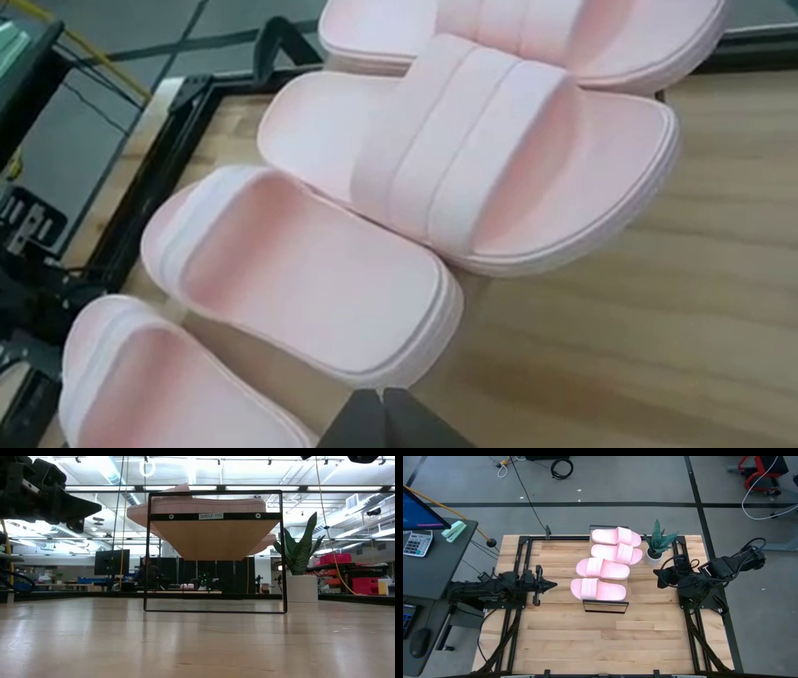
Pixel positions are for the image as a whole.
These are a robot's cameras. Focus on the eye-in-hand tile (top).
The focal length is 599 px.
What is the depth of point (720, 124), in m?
0.413
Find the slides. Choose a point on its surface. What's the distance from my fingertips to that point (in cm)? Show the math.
Where the fingertips would meet: at (387, 410), depth ≈ 10.9 cm
Slides: at (294, 274), depth ≈ 33.6 cm
Forward = object depth - fingertip depth = 33.6 - 10.9 = 22.7 cm
Right of the fingertips ≈ -3.0 cm
Down from the fingertips ≈ -3.7 cm
Straight-line distance = √(forward² + right² + down²) = √(22.7² + (-3.0)² + (-3.7)²) = 23.2 cm
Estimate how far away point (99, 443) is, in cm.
33.2
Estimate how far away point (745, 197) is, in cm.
38.3
